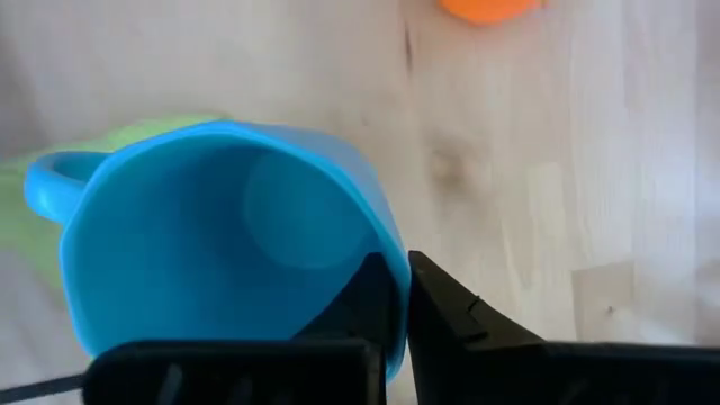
est. distance the handle at (45,186) to the light blue mug at (226,248):
2 inches.
distance camera to the light blue mug at (226,248):
6 inches.
estimated depth of the handle at (45,186):
4 inches.
dist pixel (23,372) to pixel (574,107):
17 inches.
3D dist pixel (387,255) to pixel (556,237):
9 inches.
sensor-to-pixel (387,255) distance:
3 inches.
closest to lens, pixel (556,237) or pixel (83,100):
Pixel (83,100).
